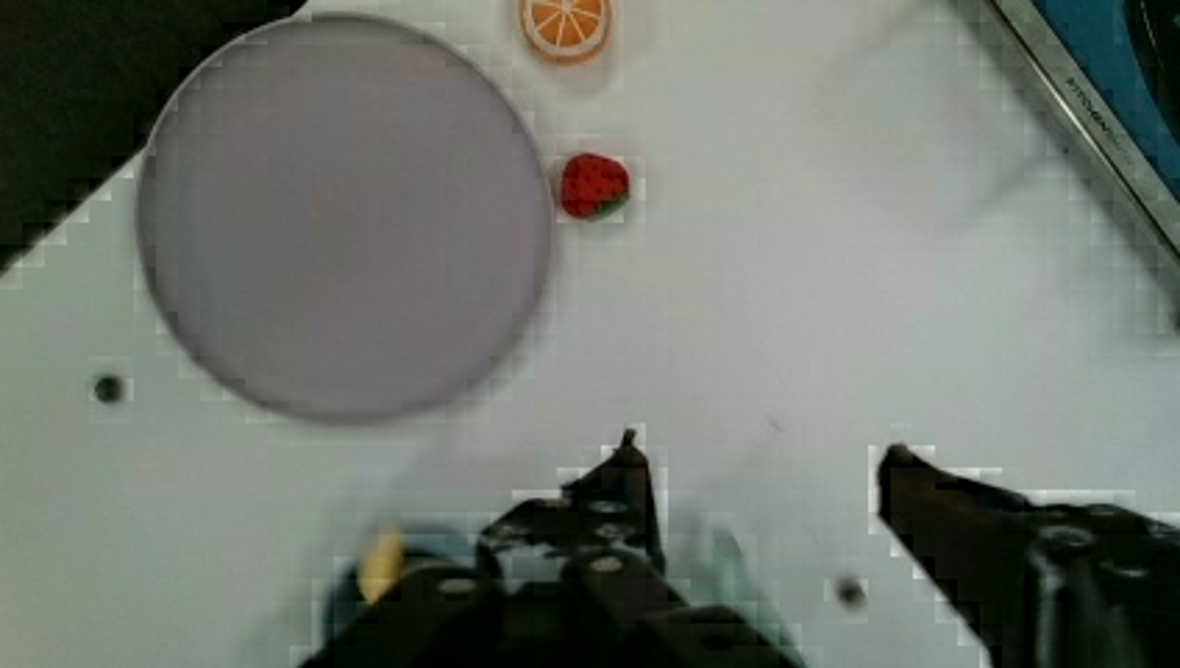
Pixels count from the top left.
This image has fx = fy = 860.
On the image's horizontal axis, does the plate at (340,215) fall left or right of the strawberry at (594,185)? Left
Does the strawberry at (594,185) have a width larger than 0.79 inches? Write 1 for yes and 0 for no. 1
